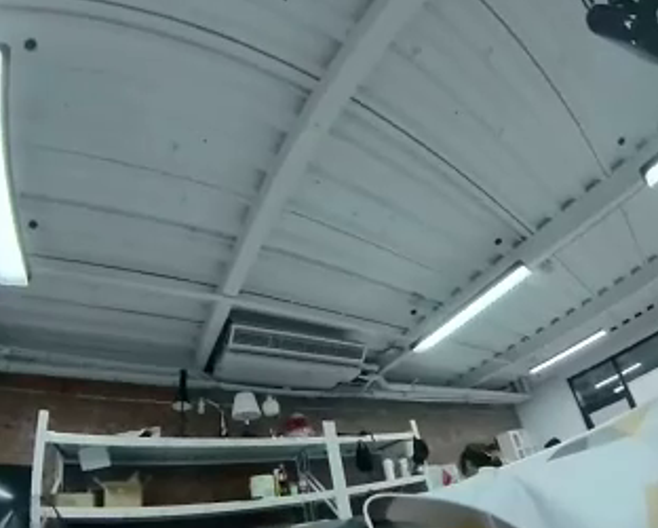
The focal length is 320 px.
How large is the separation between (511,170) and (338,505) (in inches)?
101.39

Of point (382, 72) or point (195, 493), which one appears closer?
point (382, 72)

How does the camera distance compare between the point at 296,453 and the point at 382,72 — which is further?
the point at 296,453

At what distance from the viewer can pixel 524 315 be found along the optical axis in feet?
10.909

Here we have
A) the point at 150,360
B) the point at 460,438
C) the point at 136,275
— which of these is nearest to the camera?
the point at 136,275

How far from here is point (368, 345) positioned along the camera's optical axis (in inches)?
127.03

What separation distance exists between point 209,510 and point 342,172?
2095 millimetres

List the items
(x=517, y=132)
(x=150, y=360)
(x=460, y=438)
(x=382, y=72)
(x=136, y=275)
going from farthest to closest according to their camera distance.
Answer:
(x=460, y=438), (x=150, y=360), (x=136, y=275), (x=517, y=132), (x=382, y=72)

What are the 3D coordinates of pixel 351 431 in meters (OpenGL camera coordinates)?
(0.210, -1.737, -3.002)

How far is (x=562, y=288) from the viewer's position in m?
2.984

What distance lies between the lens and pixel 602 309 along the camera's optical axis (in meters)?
3.078

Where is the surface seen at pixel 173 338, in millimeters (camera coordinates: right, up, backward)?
(-1346, -578, -2599)

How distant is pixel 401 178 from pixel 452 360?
2.932 m

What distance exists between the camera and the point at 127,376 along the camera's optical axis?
230.1 centimetres

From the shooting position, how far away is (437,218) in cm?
215.5

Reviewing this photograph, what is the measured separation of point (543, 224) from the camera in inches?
90.04

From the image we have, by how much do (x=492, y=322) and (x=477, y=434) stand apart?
6.765 ft

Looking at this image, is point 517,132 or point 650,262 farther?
point 650,262

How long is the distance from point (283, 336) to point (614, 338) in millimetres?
5445

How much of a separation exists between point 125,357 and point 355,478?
2.428 m

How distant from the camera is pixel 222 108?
1.477 metres

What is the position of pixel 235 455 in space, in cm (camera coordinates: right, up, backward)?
(-75.6, -138.9, -207.9)

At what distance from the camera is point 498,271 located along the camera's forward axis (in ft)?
8.210
